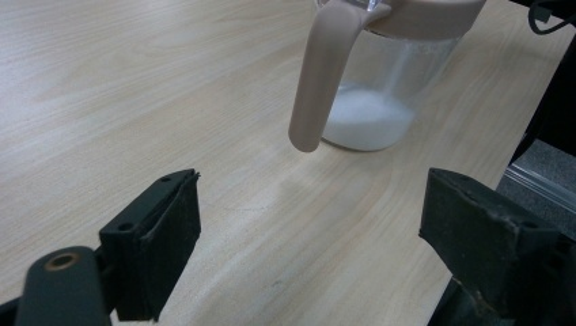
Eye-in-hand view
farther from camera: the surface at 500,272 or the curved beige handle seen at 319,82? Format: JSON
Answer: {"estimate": "curved beige handle seen at 319,82"}
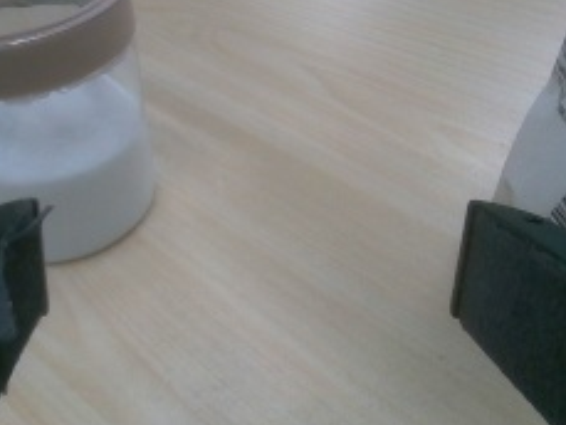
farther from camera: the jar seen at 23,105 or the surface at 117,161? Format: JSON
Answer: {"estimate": "surface at 117,161"}
